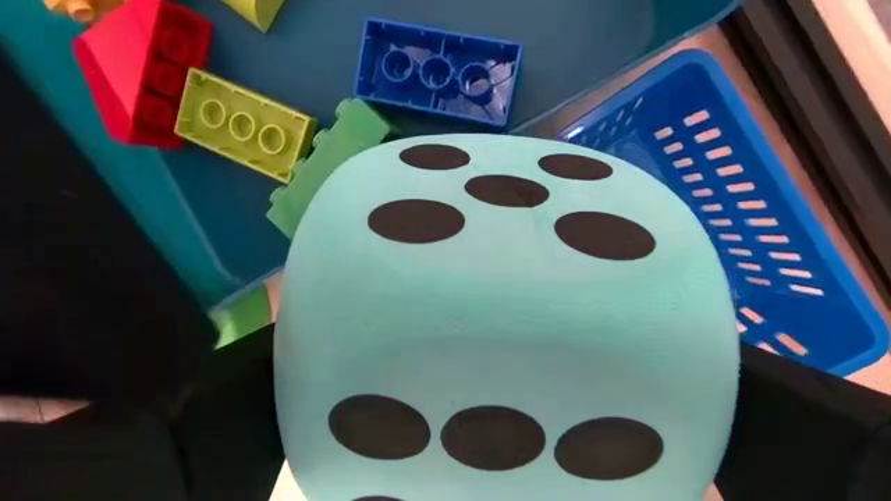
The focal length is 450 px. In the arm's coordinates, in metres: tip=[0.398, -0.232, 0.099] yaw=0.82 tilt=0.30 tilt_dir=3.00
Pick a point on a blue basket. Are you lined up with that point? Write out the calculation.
Blue basket: pixel (675, 125)
Where the gripper would land: (489, 328)
Error right in the picture: about 0.061 m
Error up in the picture: about 0.059 m
Picture right, in the arm's axes = (cos(yaw), sin(yaw)) = (cos(0.82), sin(0.82)) = (0.682, 0.731)
Picture up, in the arm's axes = (-sin(yaw), cos(yaw)) = (-0.731, 0.682)
Move = error right * picture right + error up * picture up = 0.061 * (0.682, 0.731) + 0.059 * (-0.731, 0.682) = (-0.002, 0.085) m
Goal = tip + move = (0.398, -0.232) + (-0.002, 0.085) = (0.396, -0.147) m
Length of the move = sqrt((-0.002)^2 + 0.085^2) = 0.085 m
Lined up (within 0.02 m)? 0.085 >= 0.02, so no
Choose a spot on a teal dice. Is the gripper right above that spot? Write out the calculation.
Teal dice: pixel (508, 338)
Where the gripper would land: (489, 328)
Error right in the picture: about 0.006 m
Error up in the picture: about 0.010 m (measured in the arm's xy plane; from this camera angle, the point appears below the landing spot)
Picture right, in the arm's axes = (cos(yaw), sin(yaw)) = (cos(0.82), sin(0.82)) = (0.682, 0.731)
Picture up, in the arm's axes = (-sin(yaw), cos(yaw)) = (-0.731, 0.682)
Move = error right * picture right + error up * picture up = 0.006 * (0.682, 0.731) + 0.010 * (-0.731, 0.682) = (-0.003, 0.011) m
Goal = tip + move = (0.398, -0.232) + (-0.003, 0.011) = (0.395, -0.221) m
Length of the move = sqrt((-0.003)^2 + 0.011^2) = 0.011 m
Lined up (within 0.02 m)? 0.011 < 0.02, so yes
